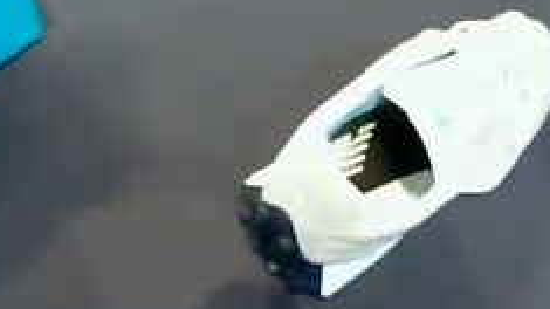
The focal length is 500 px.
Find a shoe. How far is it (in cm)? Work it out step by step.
Location: (443, 115)
Opposite edges: (359, 76), (443, 203)
Size in the image = sqrt((443 - 359)^2 + (203 - 76)^2) = 152 px
True size: about 8.6 cm
Depth = focal length * true size / size in the image = 500 * 8.6 / 152 = 28.3 cm
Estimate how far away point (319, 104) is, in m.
0.371
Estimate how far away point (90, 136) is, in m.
0.318
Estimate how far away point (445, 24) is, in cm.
43.4
